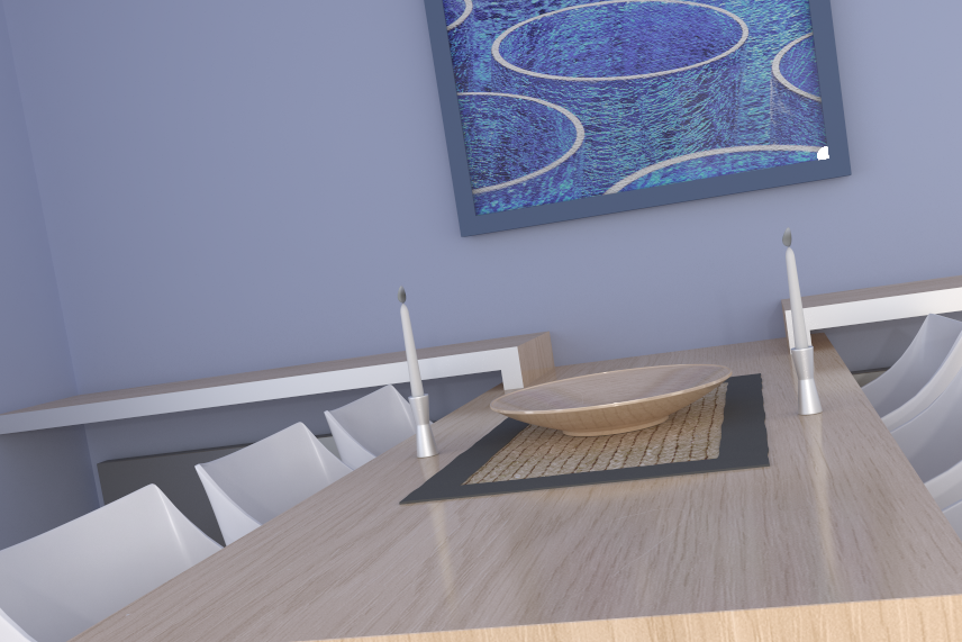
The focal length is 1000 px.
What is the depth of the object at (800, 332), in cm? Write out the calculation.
Endpoints: (786, 229), (812, 414)
True size ≈ 34.7 cm
Size in pixels = sqrt((812 - 786)^2 + (414 - 229)^2) = 187 px
Distance = focal length * true size / size in pixels = 1000 * 34.7 / 187 = 185.6 cm
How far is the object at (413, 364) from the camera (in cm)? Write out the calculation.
Endpoints: (400, 287), (427, 457)
True size ≈ 34.7 cm
Size in pixels = sqrt((427 - 400)^2 + (457 - 287)^2) = 172 px
Distance = focal length * true size / size in pixels = 1000 * 34.7 / 172 = 201.7 cm
